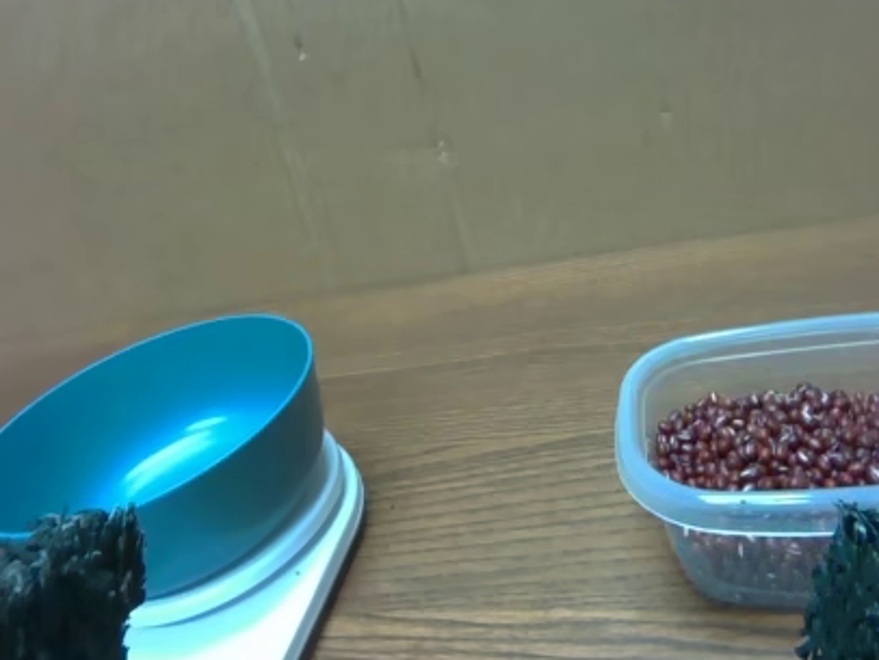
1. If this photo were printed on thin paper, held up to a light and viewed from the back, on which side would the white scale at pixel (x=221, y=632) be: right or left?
Right
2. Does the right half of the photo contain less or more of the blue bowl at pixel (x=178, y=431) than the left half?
Less
